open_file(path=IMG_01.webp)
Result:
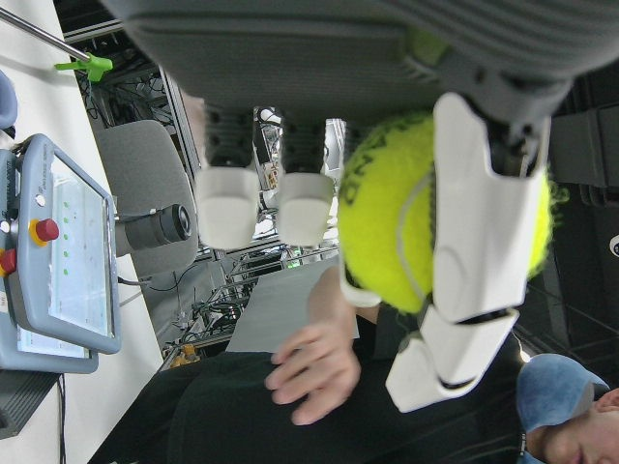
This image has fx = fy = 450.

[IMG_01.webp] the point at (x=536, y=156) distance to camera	0.078m
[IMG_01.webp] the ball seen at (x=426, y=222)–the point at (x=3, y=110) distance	0.753m
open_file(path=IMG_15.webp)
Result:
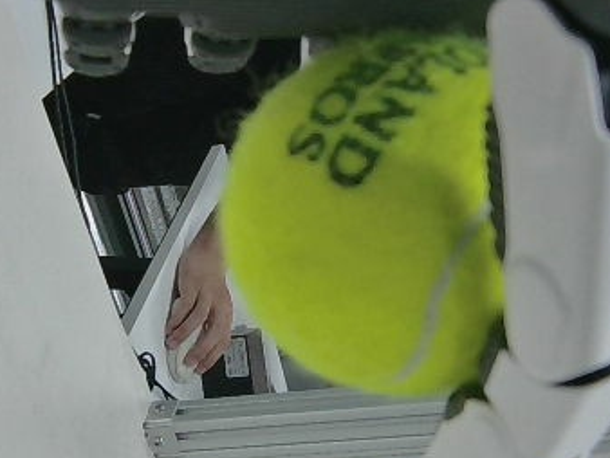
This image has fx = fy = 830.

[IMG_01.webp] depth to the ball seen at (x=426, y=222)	0.107m
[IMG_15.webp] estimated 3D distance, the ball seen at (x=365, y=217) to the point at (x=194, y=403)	0.594m
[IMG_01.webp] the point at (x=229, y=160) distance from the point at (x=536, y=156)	0.091m
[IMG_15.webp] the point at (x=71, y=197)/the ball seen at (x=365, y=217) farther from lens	the point at (x=71, y=197)
